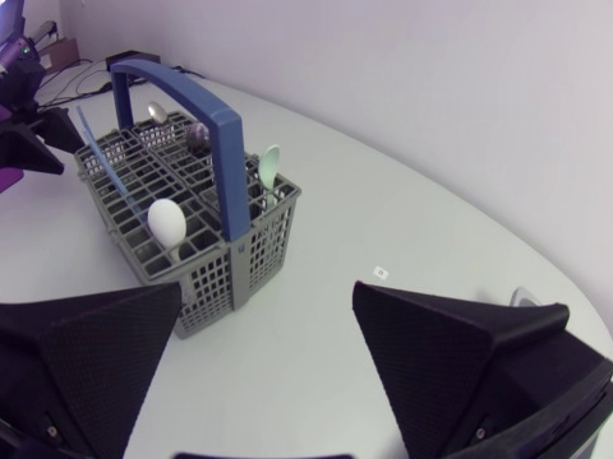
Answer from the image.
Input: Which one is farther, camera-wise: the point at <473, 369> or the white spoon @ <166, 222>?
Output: The white spoon @ <166, 222>
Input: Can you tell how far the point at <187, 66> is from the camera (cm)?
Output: 75.1 centimeters
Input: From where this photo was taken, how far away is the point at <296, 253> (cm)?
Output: 35.2 centimeters
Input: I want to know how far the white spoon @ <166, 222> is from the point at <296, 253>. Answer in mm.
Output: 198 millimeters
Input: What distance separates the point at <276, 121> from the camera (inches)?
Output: 22.7 inches
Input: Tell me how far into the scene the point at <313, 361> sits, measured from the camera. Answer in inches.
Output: 10.4 inches
